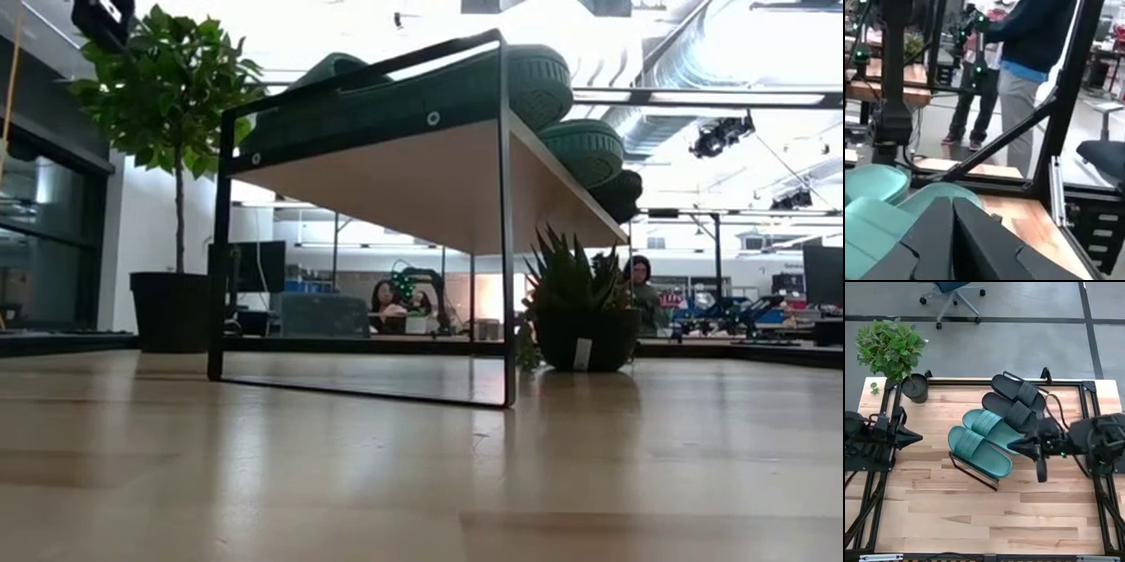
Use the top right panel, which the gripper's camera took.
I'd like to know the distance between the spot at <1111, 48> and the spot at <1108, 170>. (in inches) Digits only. 108.1
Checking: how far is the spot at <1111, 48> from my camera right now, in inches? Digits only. 182.9
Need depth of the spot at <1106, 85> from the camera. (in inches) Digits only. 193.8
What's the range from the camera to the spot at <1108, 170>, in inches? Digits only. 91.5
